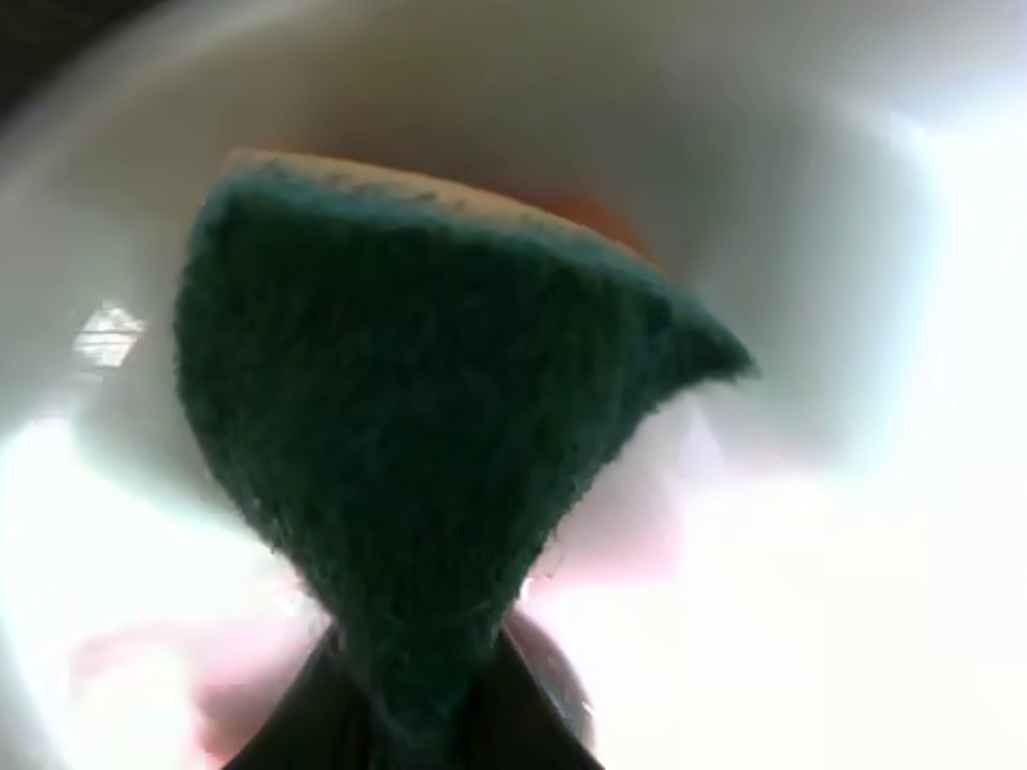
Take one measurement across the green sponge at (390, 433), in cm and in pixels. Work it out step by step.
Real span ~ 4.7 cm
Edges: (181, 289), (544, 539)
Apparent span = sqrt((544 - 181)**2 + (539 - 289)**2) = 441 px
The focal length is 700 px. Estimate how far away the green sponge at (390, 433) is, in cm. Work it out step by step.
Distance from the camera = focal length * real span / apparent span = 700 * 4.7 / 441 = 7.5 cm
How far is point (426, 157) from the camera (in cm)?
7.9
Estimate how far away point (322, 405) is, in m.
0.070
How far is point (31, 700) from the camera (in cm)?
10.4
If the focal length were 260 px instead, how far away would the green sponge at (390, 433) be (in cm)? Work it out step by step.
Distance from the camera = focal length * real span / apparent span = 260 * 4.7 / 441 = 2.8 cm
